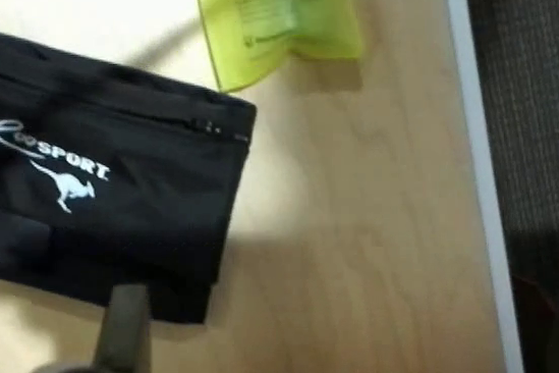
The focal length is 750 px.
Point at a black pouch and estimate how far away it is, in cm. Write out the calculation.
Location: (36, 165)
Endpoints: (2, 277), (56, 50)
Size in the image = √((56 - 2)² + (277 - 50)²) = 233 px
Real size ≈ 10.0 cm
Depth = focal length × real size / size in the image = 750 × 10.0 / 233 = 32.2 cm
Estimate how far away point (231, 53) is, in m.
0.299
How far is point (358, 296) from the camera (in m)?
0.340
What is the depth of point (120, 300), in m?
0.147
